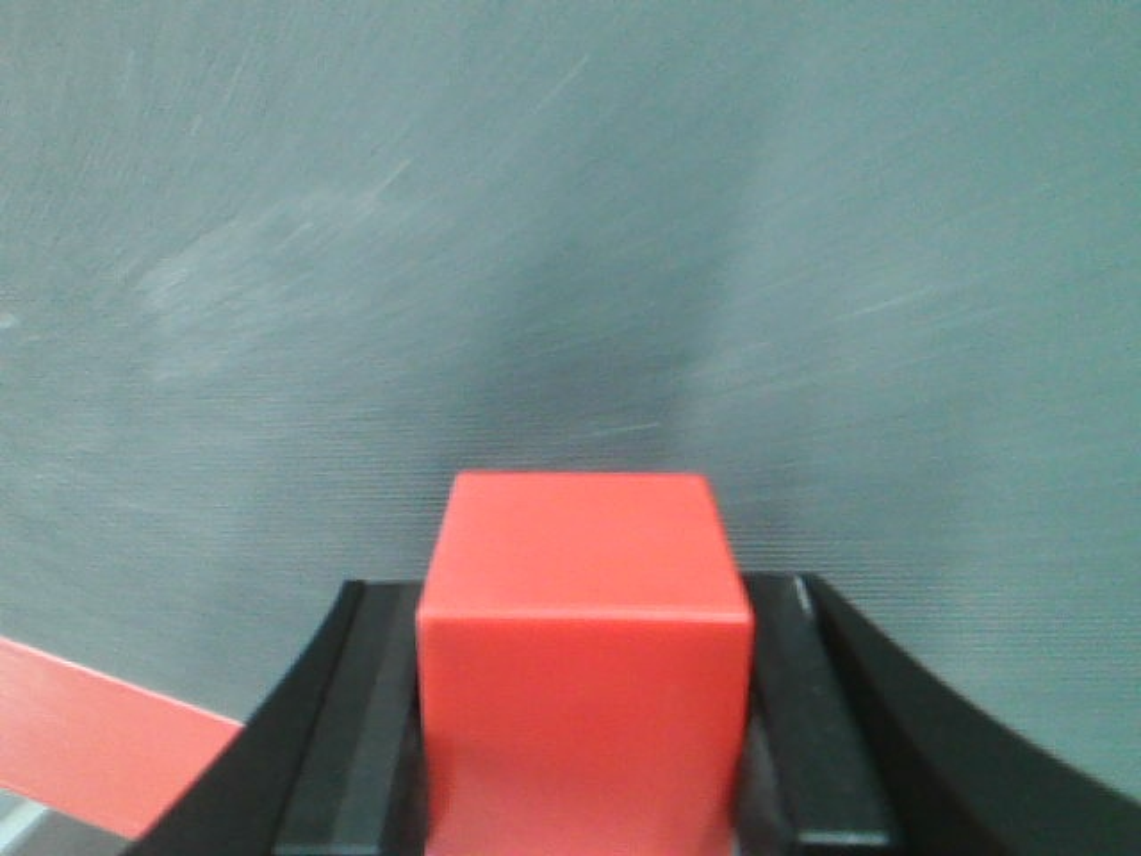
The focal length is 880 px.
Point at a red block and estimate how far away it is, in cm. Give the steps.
Position in the image: (583, 616)
Opposite edges: (419, 664), (749, 664)
Apparent span = 749 - 419 = 330 px
Physical span: about 3.4 cm
Depth = focal length * physical span / apparent span = 880 * 3.4 / 330 = 9.1 cm
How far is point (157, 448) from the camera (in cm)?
21.9
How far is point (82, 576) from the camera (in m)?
0.21
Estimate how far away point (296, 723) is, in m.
0.08
